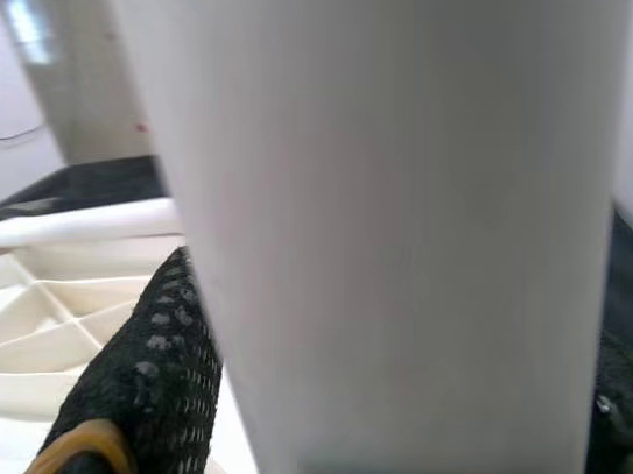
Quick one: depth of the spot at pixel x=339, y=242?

Close to 4.6 centimetres.

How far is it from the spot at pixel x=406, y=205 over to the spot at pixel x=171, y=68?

Straight line: 2.6 centimetres.

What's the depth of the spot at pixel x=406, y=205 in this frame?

Roughly 4.3 centimetres from the viewpoint.

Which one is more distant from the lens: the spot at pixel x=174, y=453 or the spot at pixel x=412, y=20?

The spot at pixel x=174, y=453 is farther.

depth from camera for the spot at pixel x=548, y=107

About 4.1 centimetres.

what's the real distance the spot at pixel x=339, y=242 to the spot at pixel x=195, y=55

~2.2 centimetres

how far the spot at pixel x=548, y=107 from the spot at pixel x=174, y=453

Close to 5.8 centimetres.

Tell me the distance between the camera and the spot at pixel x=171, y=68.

Approximately 4.4 centimetres.

